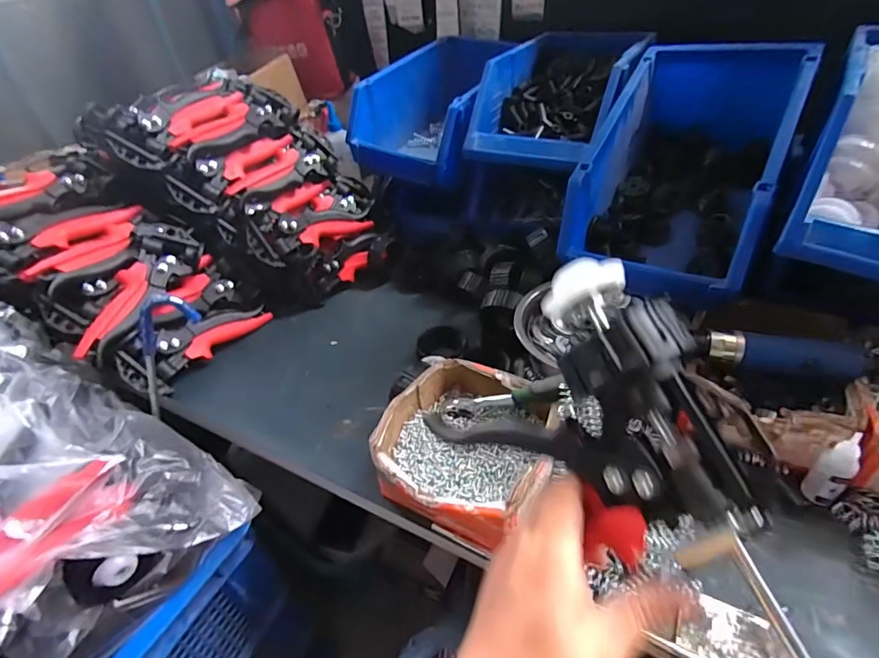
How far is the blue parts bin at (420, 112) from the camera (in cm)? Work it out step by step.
Edge pixels: (454, 37), (393, 178)
Physical size ≈ 28.4 cm
Size in pixels = √((454 − 393)² + (178 − 37)²) = 154 px
Focal length ≈ 460 px
Depth = focal length × physical size / size in pixels = 460 × 28.4 / 154 = 84.8 cm
